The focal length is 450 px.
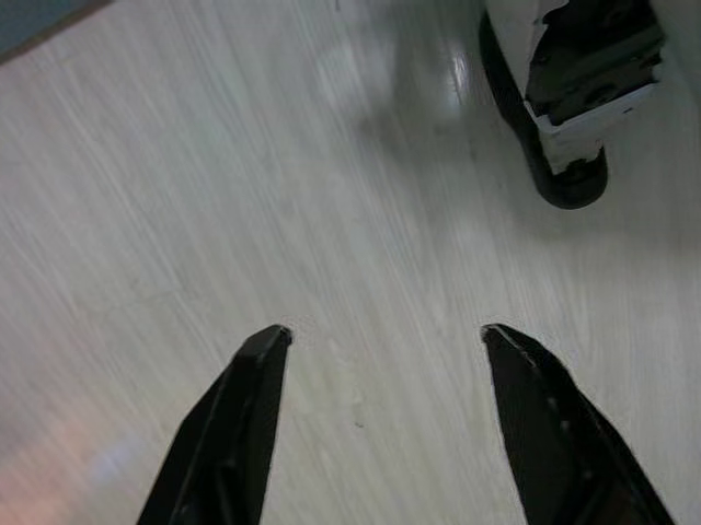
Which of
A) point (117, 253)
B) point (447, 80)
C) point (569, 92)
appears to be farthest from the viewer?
point (117, 253)

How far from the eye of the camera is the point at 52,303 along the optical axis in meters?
0.583

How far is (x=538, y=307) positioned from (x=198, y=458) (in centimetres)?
47.4

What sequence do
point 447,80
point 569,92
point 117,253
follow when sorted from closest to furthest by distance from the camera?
point 569,92 < point 447,80 < point 117,253

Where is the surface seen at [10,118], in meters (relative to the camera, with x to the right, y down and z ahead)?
(-0.383, -0.157, 0.492)

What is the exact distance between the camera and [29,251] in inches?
21.90

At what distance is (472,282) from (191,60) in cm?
36.7

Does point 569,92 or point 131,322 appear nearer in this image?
point 569,92

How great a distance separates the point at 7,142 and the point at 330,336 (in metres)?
0.431

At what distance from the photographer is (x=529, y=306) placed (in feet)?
1.593

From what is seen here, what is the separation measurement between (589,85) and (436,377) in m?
0.377

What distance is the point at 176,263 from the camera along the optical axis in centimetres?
52.2

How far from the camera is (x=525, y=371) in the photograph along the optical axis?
0.292 feet

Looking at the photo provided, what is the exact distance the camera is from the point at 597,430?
0.239 ft

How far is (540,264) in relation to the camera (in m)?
0.469

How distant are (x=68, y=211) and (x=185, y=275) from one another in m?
0.158

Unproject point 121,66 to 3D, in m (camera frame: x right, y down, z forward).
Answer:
(-0.237, -0.196, 0.448)

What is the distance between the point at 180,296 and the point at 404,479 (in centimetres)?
37.9

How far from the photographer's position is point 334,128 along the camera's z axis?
446 mm

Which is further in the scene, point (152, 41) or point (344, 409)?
point (344, 409)

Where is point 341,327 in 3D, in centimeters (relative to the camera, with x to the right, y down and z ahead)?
(-1.6, 8.0, 52.5)

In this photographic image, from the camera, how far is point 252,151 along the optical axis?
46.0 centimetres
